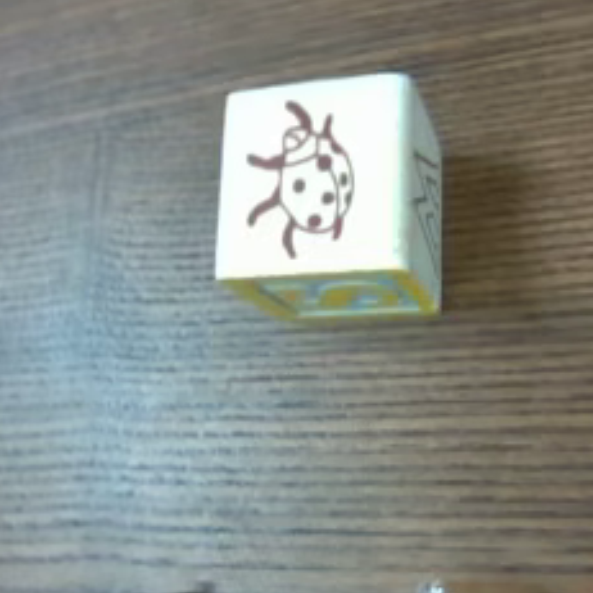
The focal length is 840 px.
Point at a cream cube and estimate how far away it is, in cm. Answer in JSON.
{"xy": [335, 175], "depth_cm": 12.3}
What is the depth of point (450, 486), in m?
0.138
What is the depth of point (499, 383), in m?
0.139
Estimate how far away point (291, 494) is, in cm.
14.5
